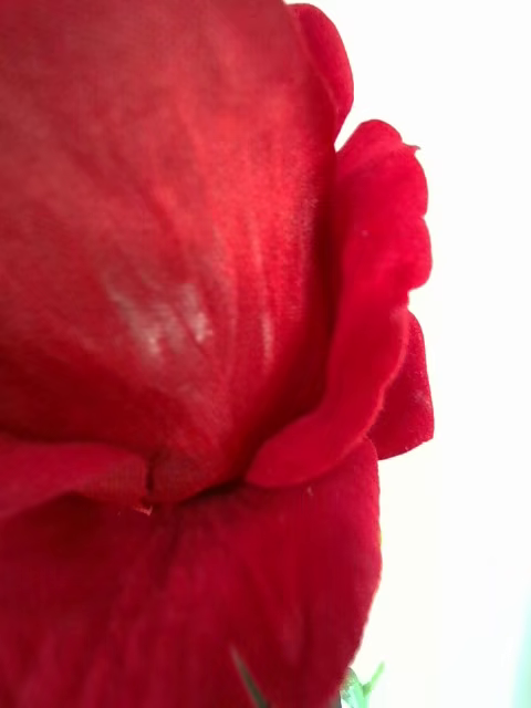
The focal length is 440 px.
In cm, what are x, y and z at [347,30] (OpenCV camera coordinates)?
(2.7, -10.0, 13.2)

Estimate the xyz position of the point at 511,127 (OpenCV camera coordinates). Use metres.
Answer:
(0.080, -0.072, 0.136)

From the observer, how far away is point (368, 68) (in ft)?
0.438

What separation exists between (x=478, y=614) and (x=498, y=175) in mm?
171

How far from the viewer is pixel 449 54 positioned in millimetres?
131

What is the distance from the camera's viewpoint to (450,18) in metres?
0.129

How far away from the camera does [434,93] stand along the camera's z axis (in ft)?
0.443

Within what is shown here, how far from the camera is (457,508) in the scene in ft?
0.556

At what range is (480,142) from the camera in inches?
5.43

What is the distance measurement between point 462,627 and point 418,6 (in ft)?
0.746

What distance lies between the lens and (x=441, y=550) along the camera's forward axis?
173mm

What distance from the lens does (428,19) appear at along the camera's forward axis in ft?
0.425

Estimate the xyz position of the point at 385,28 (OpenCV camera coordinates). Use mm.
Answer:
(38, -100, 131)

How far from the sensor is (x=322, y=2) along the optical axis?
5.13 inches
